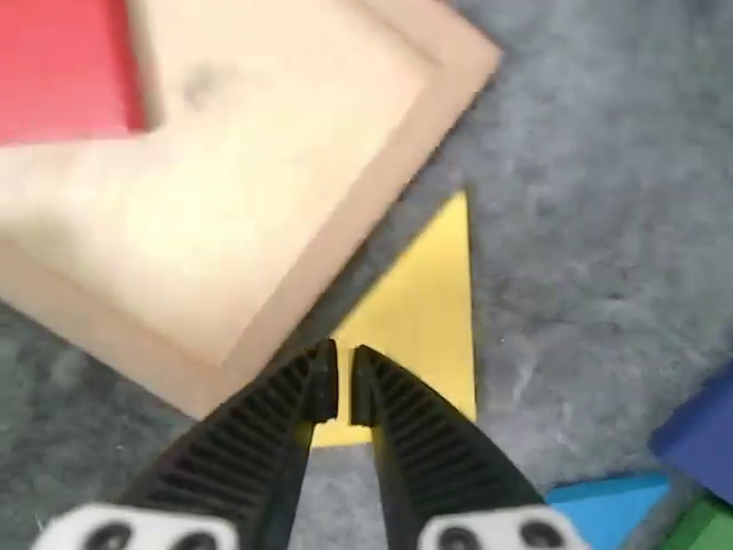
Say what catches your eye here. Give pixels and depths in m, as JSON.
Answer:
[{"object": "yellow triangle", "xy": [426, 304], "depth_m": 0.145}]

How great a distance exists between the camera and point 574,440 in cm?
15.8

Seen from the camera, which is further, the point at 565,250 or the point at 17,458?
the point at 17,458

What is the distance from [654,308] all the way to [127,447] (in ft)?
0.530

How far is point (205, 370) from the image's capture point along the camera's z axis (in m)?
0.150

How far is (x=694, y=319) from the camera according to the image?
145 mm

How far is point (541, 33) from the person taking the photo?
0.125m

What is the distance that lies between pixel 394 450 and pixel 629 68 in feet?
0.349

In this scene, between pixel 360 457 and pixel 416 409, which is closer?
pixel 416 409

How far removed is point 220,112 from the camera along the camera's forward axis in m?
0.130

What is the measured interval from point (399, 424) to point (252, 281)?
0.063 m

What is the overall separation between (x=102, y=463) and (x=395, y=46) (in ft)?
0.495

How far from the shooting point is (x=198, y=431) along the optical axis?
0.094 meters

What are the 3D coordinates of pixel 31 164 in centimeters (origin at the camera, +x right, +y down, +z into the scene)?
(-9.1, -2.9, 13.6)

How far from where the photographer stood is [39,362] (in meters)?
0.153

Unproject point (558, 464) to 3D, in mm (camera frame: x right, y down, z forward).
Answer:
(56, 59, 161)

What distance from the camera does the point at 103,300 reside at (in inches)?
5.76
